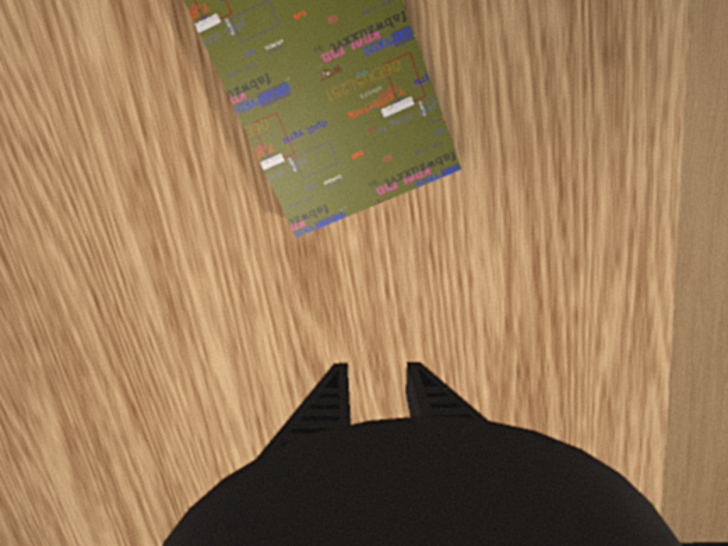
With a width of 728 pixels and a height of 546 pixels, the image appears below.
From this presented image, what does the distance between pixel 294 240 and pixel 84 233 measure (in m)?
0.154

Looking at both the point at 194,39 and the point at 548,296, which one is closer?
the point at 194,39

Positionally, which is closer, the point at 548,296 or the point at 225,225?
the point at 225,225

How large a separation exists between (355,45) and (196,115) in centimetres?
11.9

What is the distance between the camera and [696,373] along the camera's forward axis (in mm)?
1523

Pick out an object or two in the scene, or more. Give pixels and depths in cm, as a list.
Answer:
- book (320, 67): 32.0 cm

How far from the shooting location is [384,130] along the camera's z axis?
0.335 meters

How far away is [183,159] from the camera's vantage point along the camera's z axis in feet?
1.193

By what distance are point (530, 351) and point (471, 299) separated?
67 millimetres

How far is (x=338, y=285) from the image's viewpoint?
0.403 metres

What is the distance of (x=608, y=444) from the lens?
0.466 meters

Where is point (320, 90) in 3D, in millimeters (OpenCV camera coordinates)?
(-27, -114, 325)

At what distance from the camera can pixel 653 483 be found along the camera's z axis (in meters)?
0.483

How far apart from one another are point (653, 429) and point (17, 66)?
0.558 metres

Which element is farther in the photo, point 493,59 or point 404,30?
point 493,59

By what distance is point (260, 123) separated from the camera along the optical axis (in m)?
0.330

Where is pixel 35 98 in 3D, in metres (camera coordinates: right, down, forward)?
(-0.222, -0.118, 0.344)

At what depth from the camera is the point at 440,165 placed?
1.132ft
